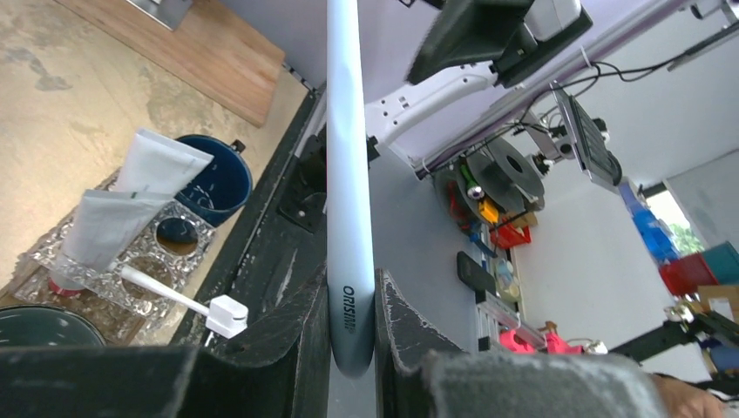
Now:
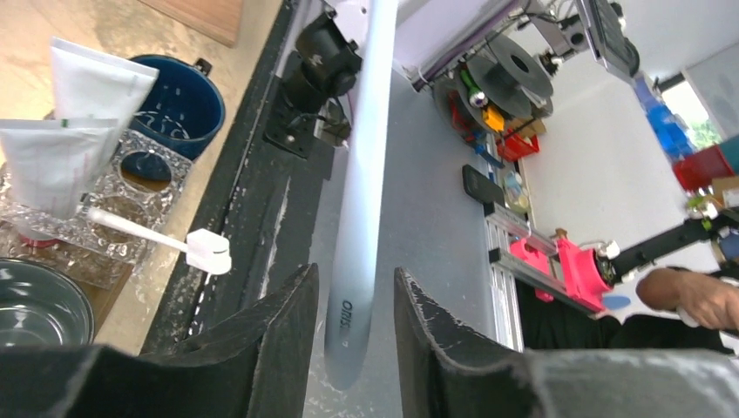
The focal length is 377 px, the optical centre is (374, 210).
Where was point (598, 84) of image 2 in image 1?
[586, 185]
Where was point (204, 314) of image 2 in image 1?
hidden
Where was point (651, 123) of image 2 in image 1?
[637, 225]
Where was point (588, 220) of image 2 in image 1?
[578, 316]
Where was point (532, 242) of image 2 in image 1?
[522, 334]
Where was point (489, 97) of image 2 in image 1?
[485, 191]
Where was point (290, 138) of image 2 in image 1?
[301, 213]
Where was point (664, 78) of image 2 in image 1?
[647, 186]
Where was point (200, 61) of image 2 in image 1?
[236, 142]
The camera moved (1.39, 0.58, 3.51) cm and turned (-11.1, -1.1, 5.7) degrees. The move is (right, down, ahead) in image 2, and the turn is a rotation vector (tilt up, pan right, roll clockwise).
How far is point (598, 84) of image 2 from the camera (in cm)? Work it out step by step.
Match in image 1: (586, 185)
Lens distortion: small
With the camera's turn undone = (586, 185) rotated by (11.1, 1.1, -5.7) degrees = (597, 86)
Parallax in y = 86 − 84 = 2 px, too small to triangulate
Depth ≈ 280.5 cm
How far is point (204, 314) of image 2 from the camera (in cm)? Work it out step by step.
Match in image 1: hidden, so can't triangulate
Depth ≈ 37.7 cm
